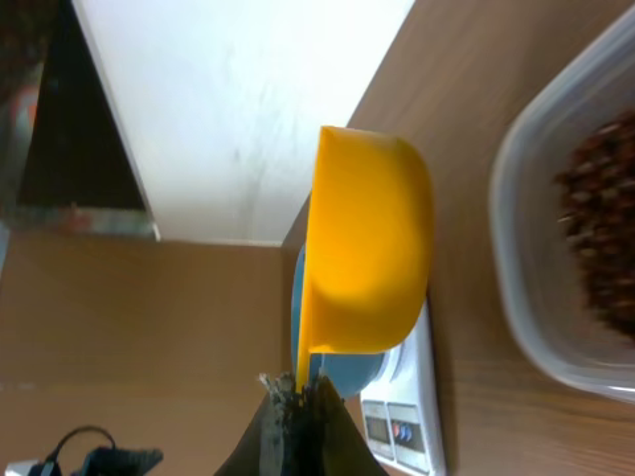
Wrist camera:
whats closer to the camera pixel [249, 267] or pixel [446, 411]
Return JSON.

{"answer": "pixel [446, 411]"}

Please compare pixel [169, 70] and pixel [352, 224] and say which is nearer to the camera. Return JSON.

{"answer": "pixel [352, 224]"}

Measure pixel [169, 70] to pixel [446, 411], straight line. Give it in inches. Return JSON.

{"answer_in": 21.2}

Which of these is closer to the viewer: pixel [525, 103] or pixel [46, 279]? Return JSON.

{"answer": "pixel [525, 103]"}

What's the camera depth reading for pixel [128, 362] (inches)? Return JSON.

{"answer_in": 43.8}

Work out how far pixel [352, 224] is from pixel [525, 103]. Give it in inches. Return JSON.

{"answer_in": 9.9}

